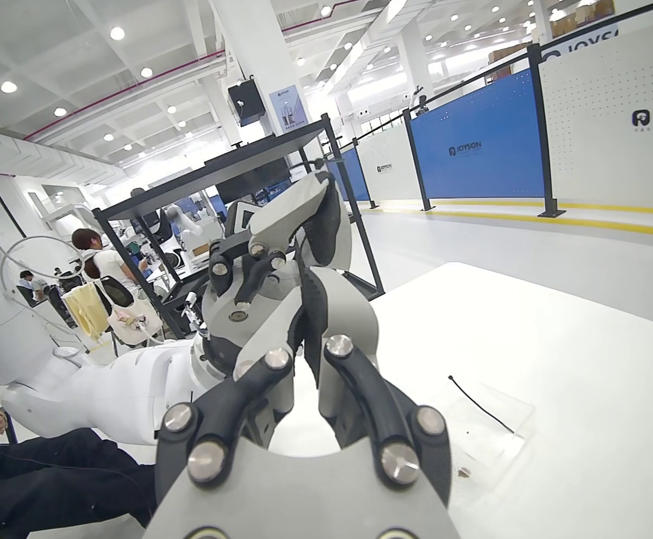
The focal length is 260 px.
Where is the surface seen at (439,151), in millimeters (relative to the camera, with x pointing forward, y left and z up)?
(2879, -1241, 1291)

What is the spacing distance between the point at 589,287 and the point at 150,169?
19.526ft

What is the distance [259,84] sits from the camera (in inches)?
120.26

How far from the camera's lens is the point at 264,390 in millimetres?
74

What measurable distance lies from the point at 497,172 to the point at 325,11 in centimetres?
371.7

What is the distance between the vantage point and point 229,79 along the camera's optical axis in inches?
147.73

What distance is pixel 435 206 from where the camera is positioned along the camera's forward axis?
3305 mm

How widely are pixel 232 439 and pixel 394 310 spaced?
58.1 centimetres

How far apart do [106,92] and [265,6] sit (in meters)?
2.457

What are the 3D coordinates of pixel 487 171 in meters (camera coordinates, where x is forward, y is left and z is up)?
(2.492, -1.544, 0.932)

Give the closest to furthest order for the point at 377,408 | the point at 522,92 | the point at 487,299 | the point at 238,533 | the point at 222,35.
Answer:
the point at 238,533 < the point at 377,408 < the point at 487,299 < the point at 522,92 < the point at 222,35

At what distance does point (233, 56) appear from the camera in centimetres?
315.9

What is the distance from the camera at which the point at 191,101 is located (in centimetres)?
408.1

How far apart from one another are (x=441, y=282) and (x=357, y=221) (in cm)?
41.0

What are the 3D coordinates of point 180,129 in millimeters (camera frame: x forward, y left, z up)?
(4500, 2646, 2517)

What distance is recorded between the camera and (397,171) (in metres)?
3.470

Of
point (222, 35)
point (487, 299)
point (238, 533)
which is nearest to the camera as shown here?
point (238, 533)

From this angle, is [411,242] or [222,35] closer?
[411,242]

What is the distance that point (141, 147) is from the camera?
4502 millimetres

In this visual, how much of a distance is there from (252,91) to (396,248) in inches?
99.40

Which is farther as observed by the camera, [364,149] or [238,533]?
[364,149]

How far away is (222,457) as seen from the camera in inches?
2.20
